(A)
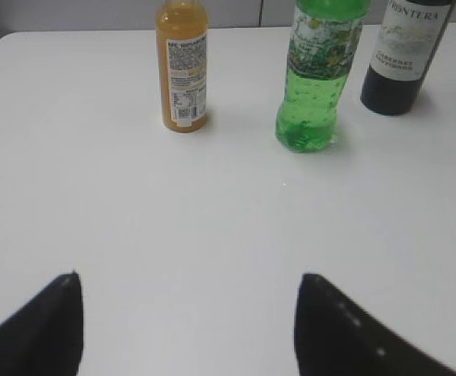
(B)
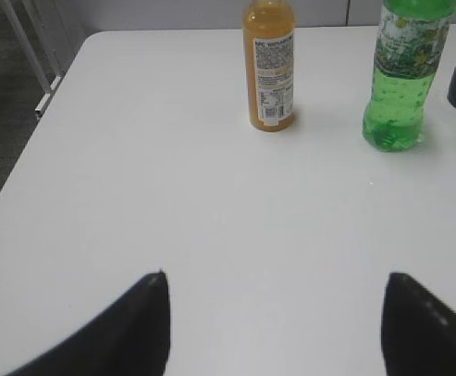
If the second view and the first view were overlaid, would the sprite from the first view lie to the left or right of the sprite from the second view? Left
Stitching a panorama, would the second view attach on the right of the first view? No
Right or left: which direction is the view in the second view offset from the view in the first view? Left
